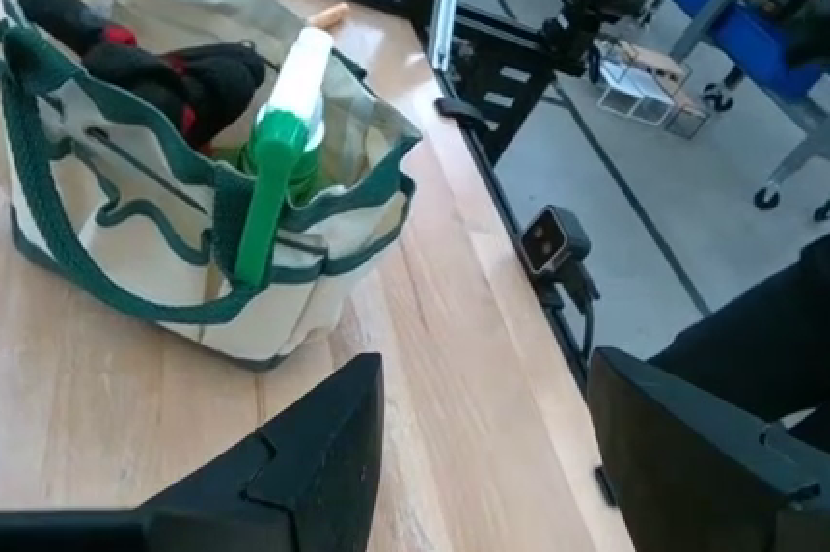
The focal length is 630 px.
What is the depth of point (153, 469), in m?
0.283
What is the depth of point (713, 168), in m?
3.680
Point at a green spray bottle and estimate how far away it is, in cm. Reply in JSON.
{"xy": [278, 159], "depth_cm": 19.6}
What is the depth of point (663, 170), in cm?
334.4
